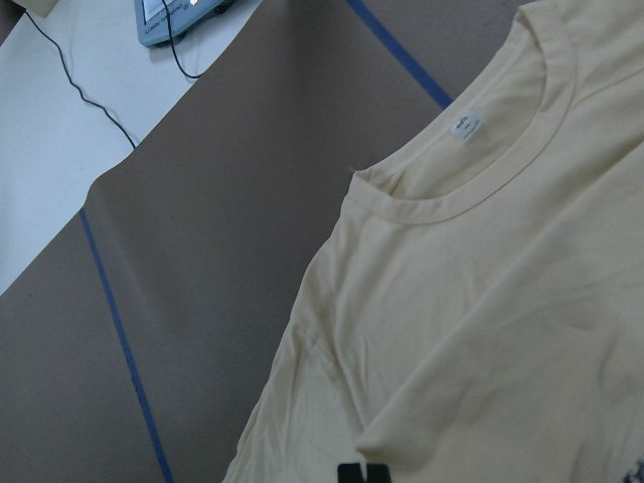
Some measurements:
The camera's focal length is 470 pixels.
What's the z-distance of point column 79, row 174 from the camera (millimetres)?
Around 774mm.

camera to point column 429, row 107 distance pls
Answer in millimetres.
Depth: 366mm.

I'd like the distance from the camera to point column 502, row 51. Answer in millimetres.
Roughly 341mm.

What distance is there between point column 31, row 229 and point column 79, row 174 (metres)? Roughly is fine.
Approximately 0.15m.

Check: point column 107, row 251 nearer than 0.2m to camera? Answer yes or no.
No

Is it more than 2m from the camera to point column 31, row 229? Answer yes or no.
No

